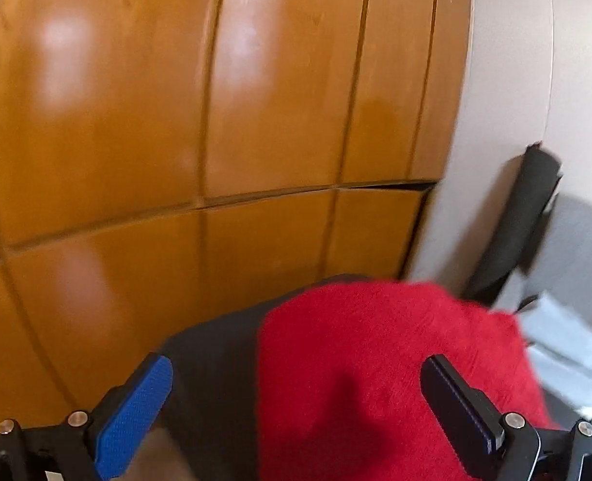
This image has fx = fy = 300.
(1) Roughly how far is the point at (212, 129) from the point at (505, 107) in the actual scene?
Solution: 49.3 inches.
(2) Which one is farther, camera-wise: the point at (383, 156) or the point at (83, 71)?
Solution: The point at (383, 156).
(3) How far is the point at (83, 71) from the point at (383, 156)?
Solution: 32.0 inches.
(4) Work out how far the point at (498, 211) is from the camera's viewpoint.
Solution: 44.5 inches.
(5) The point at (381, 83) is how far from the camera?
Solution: 29.1 inches.
